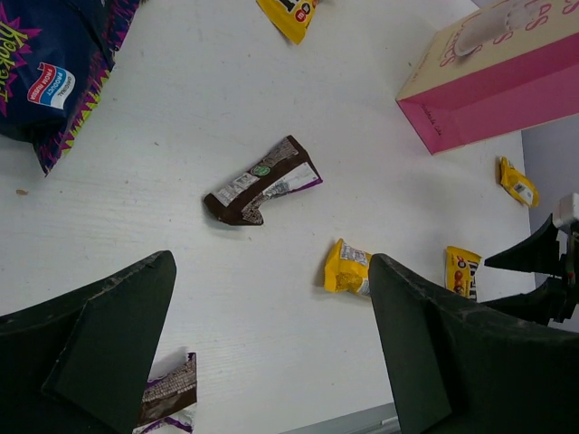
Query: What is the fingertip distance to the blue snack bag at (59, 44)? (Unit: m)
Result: 0.196
